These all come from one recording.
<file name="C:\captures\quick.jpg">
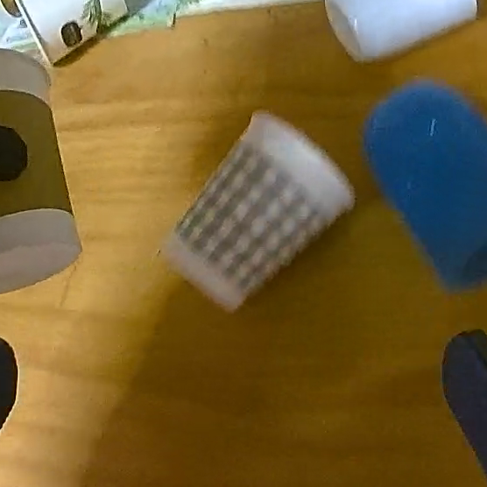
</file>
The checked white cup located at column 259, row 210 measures 6 cm across.
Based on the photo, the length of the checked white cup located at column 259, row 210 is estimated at 9 cm.
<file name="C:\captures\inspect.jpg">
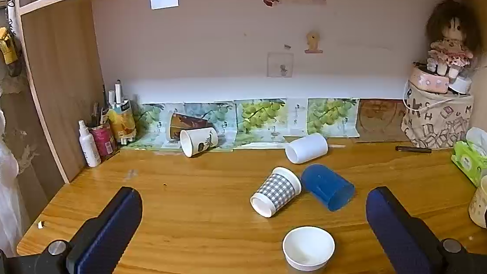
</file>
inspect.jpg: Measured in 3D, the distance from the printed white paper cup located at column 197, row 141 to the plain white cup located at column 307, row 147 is 27 cm.
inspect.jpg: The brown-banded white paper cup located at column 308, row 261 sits 32 cm from the camera.
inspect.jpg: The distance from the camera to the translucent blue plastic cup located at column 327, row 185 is 48 cm.
